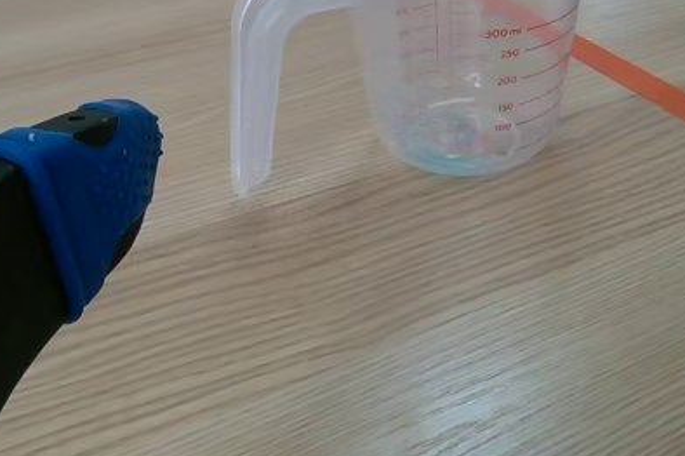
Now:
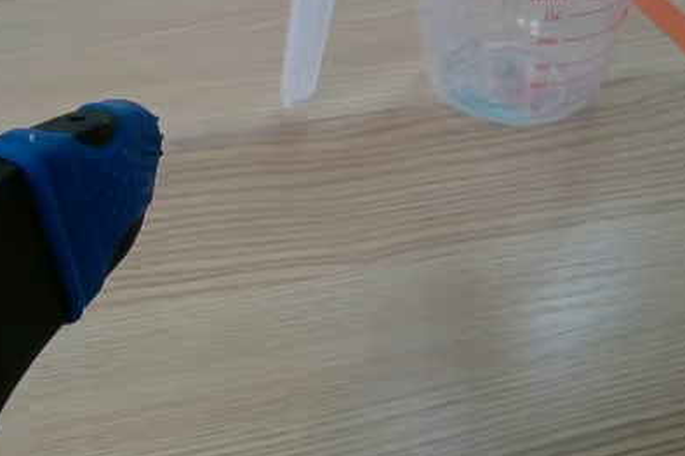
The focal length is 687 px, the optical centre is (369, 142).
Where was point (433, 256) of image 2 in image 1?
[441, 323]
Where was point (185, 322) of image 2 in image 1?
[183, 455]
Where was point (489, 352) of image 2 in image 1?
[532, 412]
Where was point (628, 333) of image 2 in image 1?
[665, 360]
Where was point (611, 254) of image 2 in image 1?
[619, 284]
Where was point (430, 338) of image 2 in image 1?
[465, 411]
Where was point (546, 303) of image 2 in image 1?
[573, 347]
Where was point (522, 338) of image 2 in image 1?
[561, 389]
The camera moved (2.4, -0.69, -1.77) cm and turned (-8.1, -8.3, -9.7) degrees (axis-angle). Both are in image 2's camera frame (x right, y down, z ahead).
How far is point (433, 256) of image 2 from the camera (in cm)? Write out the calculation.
In image 1: (441, 323)
Lens distortion: small
Corrected for the turn = (441, 323) rotated by (8.1, 8.3, 9.7) degrees = (516, 243)
Shift in x = 516 - 433 = 83 px
Pixels from centre = 516 - 369 = 147 px
Depth = (focal length × move right - pixels from centre × move ahead) / shift = (687 × 2.4 - 147 × (-1.77)) / 83 = (1648.8 - (-260.19)) / 83 = 1908.99 / 83 = 23.0 cm
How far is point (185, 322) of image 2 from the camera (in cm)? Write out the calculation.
In image 1: (183, 455)
Lens distortion: small
Corrected for the turn = (183, 455) rotated by (8.1, 8.3, 9.7) degrees = (255, 312)
Shift in x = 255 - 185 = 70 px
Pixels from centre = 255 - 369 = -114 px
Depth = (focal length × move right - pixels from centre × move ahead) / shift = (687 × 2.4 - (-114) × (-1.77)) / 70 = (1648.8 - 201.78) / 70 = 1447.02 / 70 = 20.7 cm
